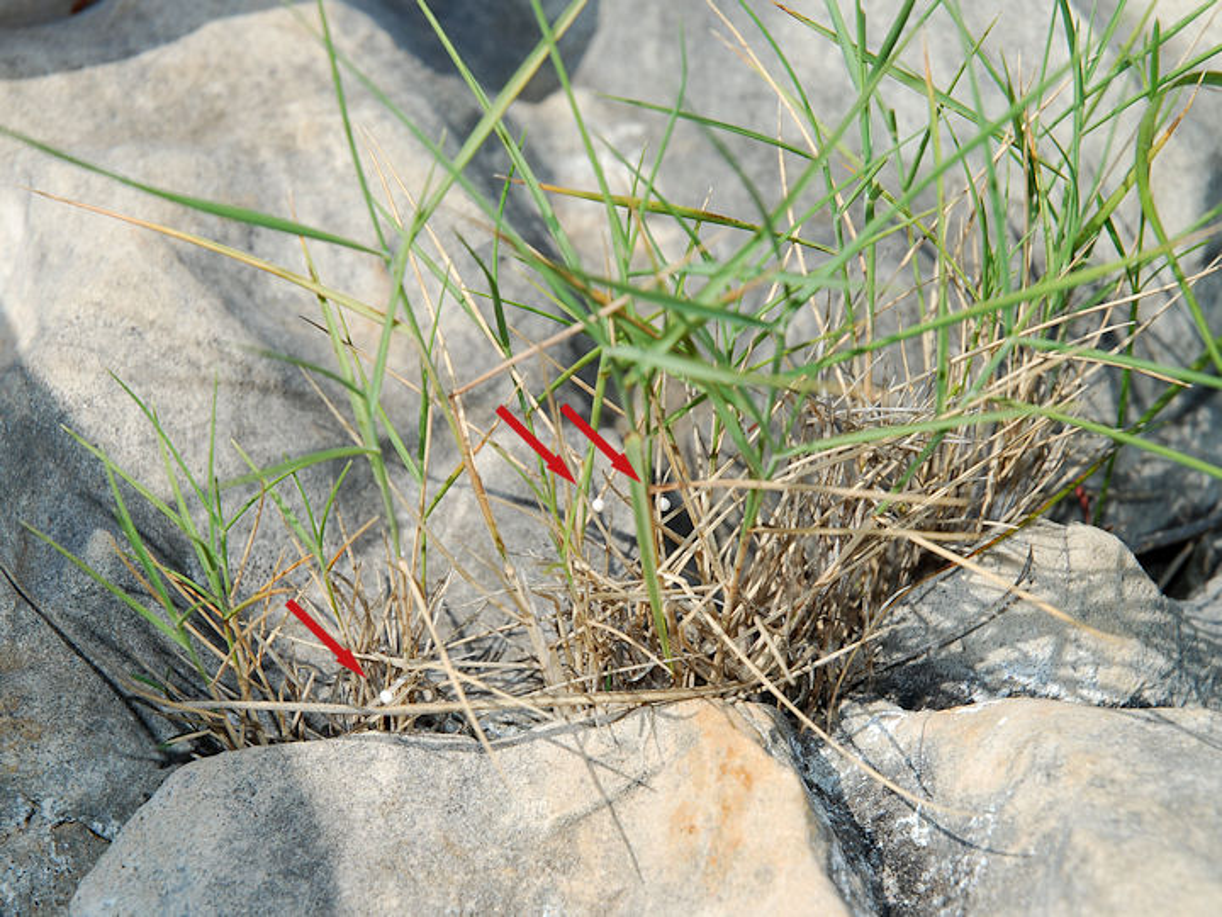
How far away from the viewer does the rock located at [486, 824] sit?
around 41.1 cm
